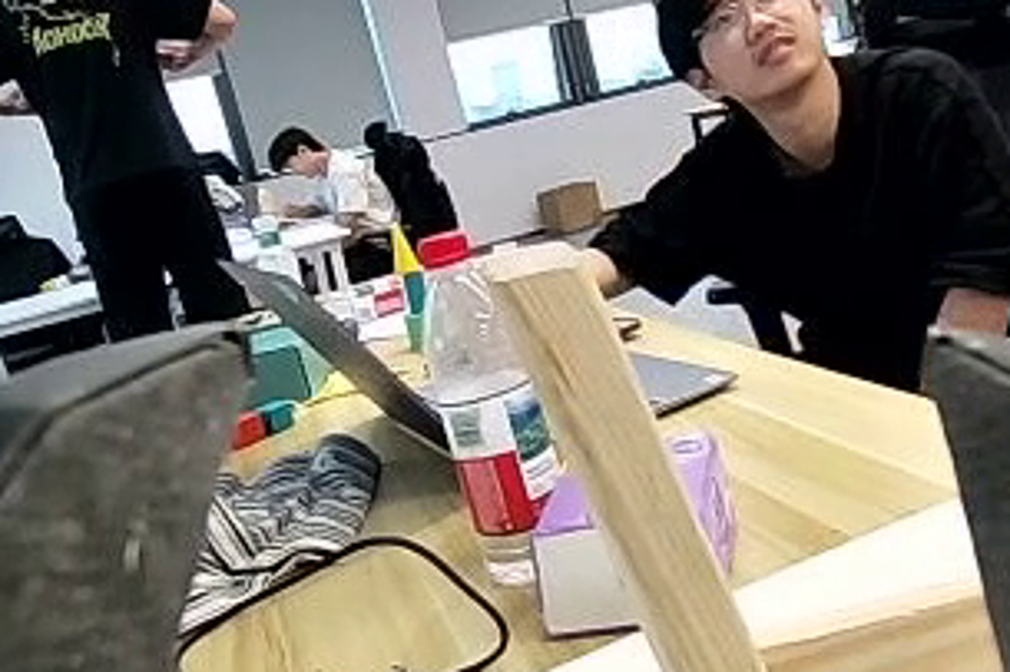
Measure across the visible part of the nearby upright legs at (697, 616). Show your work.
True size ≈ 1.8 cm
Opposite edges: (648, 638), (736, 600)
Apparent size = √((736 - 648)² + (638 - 600)²) = 96 px
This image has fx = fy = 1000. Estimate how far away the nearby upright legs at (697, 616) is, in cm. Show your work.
Depth = focal length · true size / apparent size = 1000 · 1.8 / 96 = 18.8 cm
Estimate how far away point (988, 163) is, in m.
1.075
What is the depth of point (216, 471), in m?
0.089
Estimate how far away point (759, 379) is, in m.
0.789
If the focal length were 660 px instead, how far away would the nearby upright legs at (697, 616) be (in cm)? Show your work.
Depth = focal length · true size / apparent size = 660 · 1.8 / 96 = 12.4 cm
